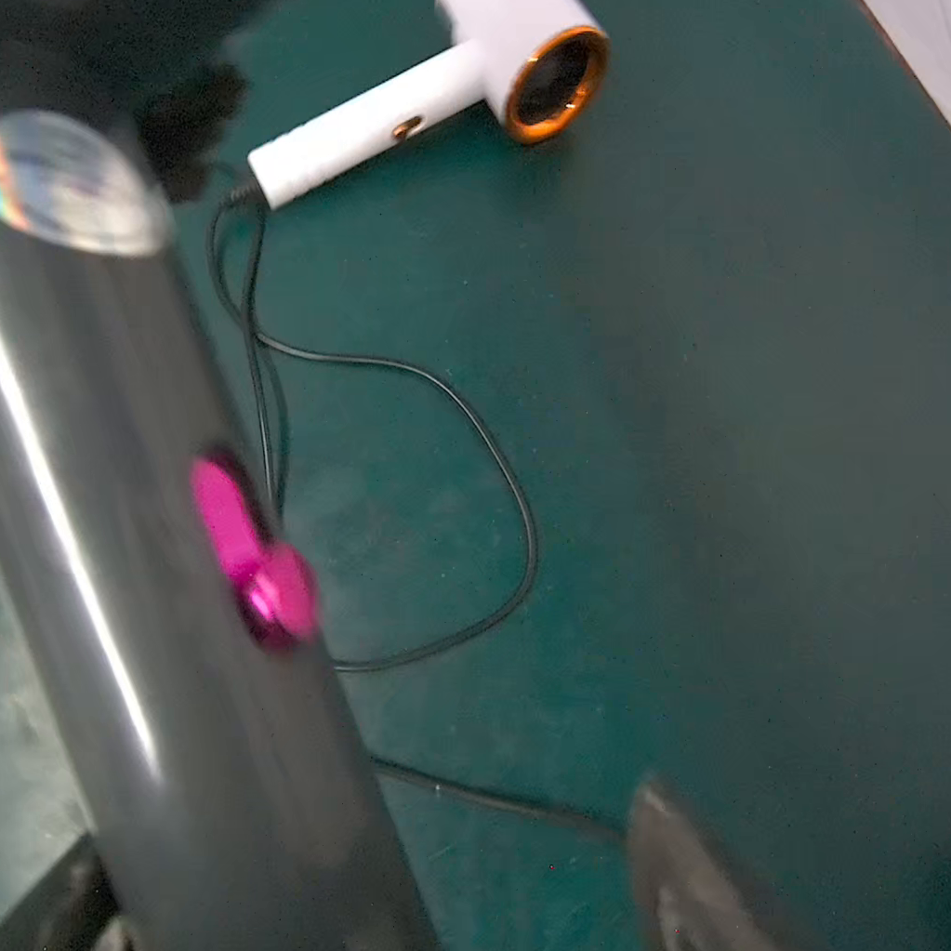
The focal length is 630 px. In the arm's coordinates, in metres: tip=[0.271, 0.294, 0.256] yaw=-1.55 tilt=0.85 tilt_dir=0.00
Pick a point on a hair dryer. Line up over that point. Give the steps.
Hair dryer: at (525, 60)
Going straight down, the gripper lands at: (378, 758)
Offset right in the image ≈ 0.082 m
Offset up in the image ≈ 0.369 m
Image right, in the arm's axes = (cos(yaw), sin(yaw)) = (cos(-1.55), sin(-1.55)) = (0.021, -1.000)
Image up, in the arm's axes = (-sin(yaw), cos(yaw)) = (1.000, 0.021)
Move = offset right × image right + offset up × image up = 0.082 × (0.021, -1.000) + 0.369 × (1.000, 0.021) = (0.371, -0.074) m
Goal = tip + move = (0.271, 0.294) + (0.371, -0.074) = (0.642, 0.220) m
Length of the move = √(0.371² + (-0.074)²) = 0.378 m
Lined up to begin with (within 0.02 m)? 0.378 ≥ 0.02, so no
